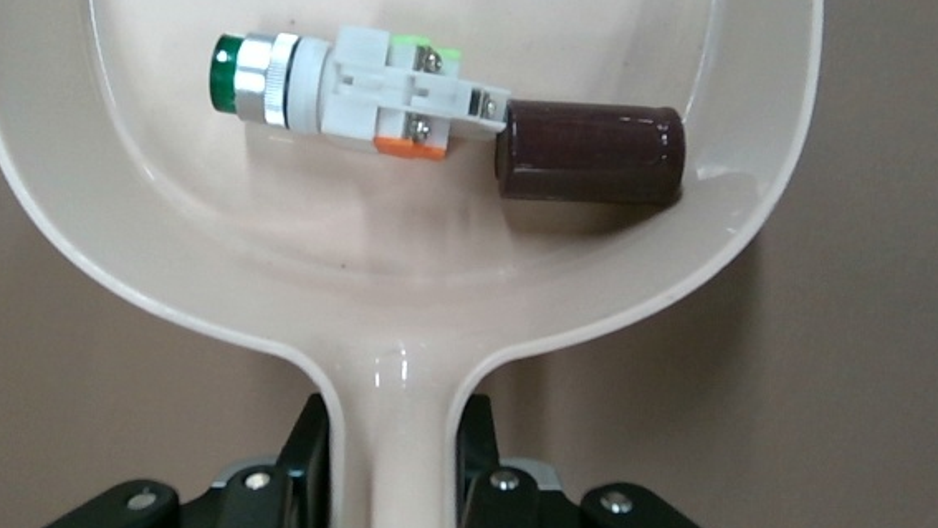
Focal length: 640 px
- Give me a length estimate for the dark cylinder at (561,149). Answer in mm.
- 57 millimetres
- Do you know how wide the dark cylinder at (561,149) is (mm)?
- 30 millimetres
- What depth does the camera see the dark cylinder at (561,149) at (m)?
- 0.195 metres
